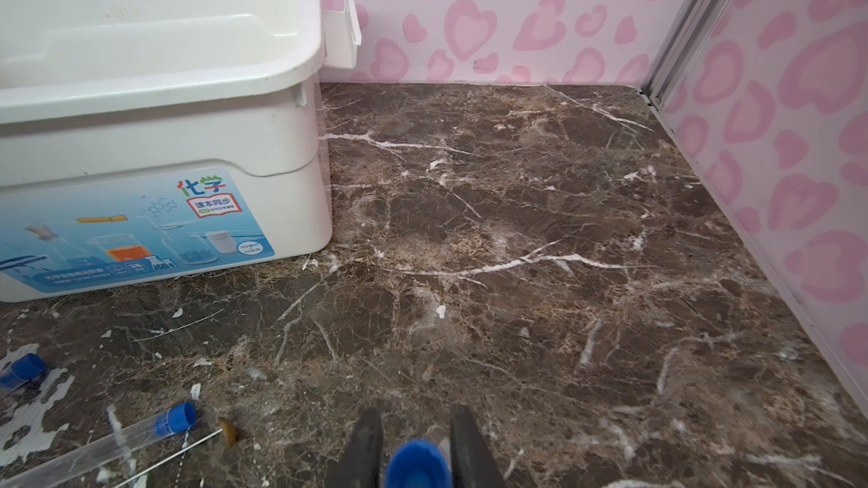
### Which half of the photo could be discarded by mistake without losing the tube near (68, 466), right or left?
Right

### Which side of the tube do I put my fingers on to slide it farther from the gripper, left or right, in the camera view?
Right

